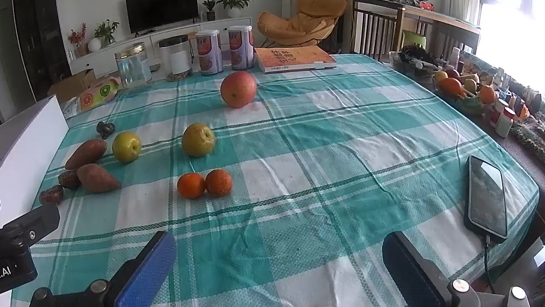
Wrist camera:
What's the large red-orange fruit at (238, 91)'s width? -> Approximately 2.7 in.
Which lies at a shorter distance from the camera: the orange book or the large red-orange fruit at (238, 91)? -> The large red-orange fruit.
